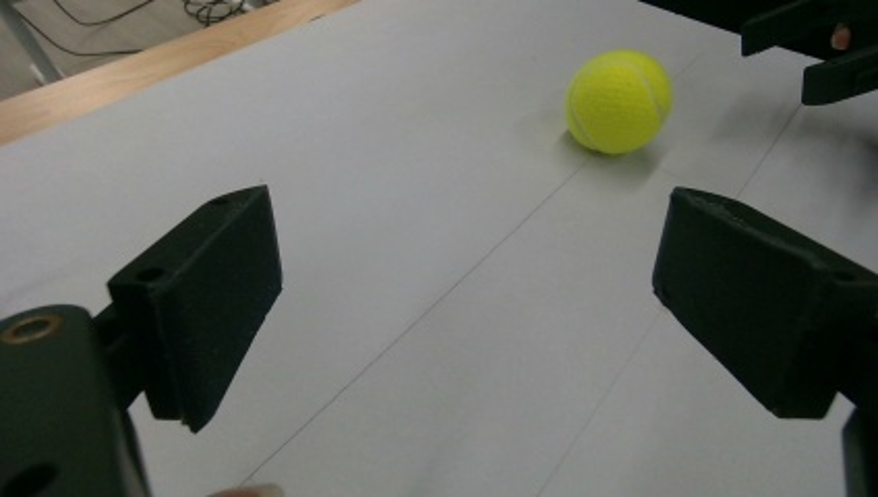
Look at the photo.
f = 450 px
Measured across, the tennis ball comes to 7 cm.
